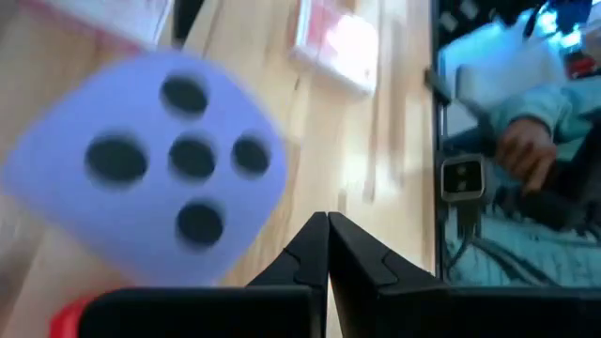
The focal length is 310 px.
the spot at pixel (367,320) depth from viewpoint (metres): 0.062
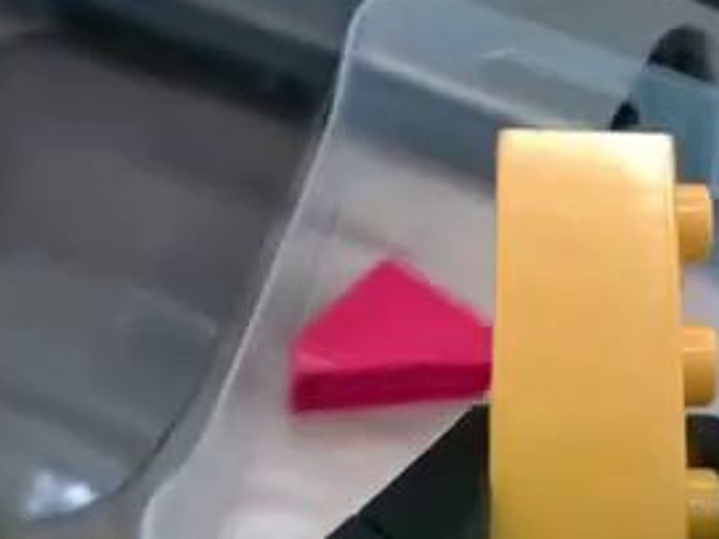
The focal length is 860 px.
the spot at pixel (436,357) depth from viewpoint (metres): 0.260
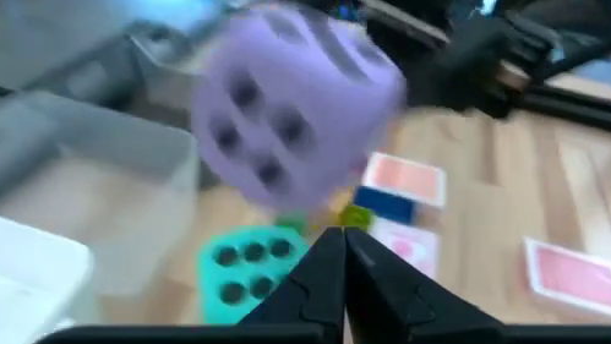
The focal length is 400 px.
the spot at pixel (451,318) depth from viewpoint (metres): 0.059
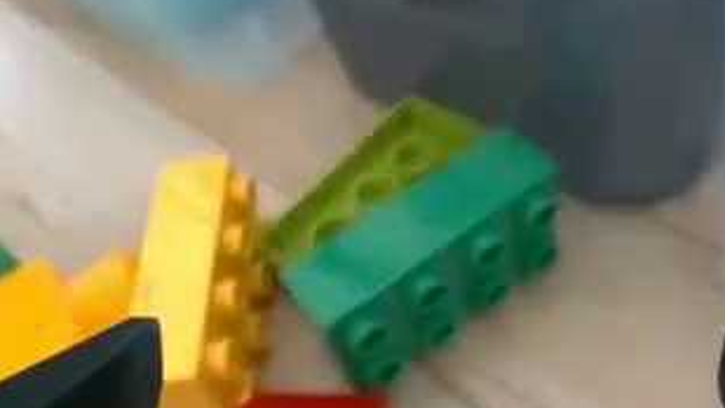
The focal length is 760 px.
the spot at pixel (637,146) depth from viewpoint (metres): 0.178
